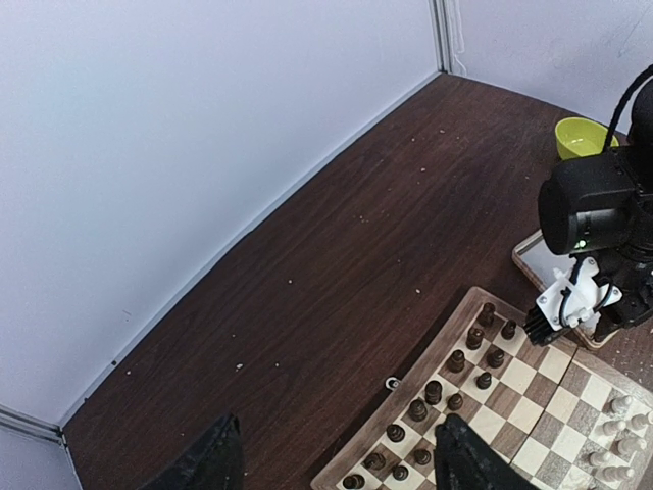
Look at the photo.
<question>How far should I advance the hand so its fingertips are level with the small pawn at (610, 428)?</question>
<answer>87 mm</answer>
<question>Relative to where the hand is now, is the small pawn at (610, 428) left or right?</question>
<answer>right</answer>
